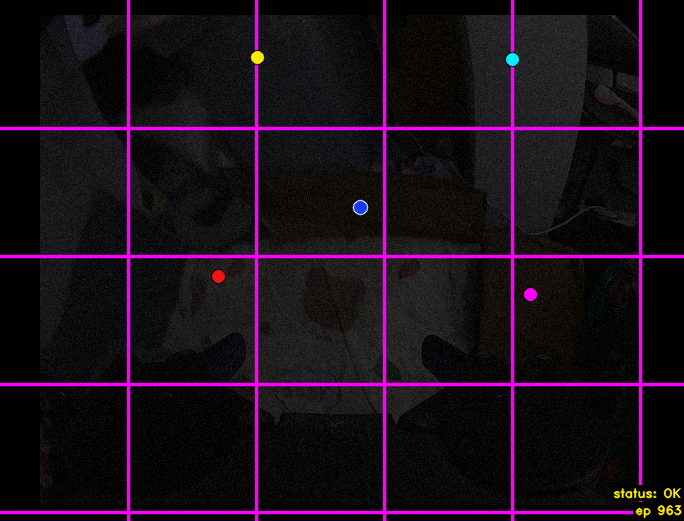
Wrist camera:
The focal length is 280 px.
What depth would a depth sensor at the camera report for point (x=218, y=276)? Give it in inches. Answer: 35.5 in
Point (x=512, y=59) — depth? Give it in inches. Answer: 12.3 in
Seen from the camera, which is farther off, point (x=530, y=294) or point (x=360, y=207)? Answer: point (x=360, y=207)
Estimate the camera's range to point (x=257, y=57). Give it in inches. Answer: 21.1 in
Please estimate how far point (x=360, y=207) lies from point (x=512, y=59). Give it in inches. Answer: 23.7 in
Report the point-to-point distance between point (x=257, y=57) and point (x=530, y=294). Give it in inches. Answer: 33.9 in
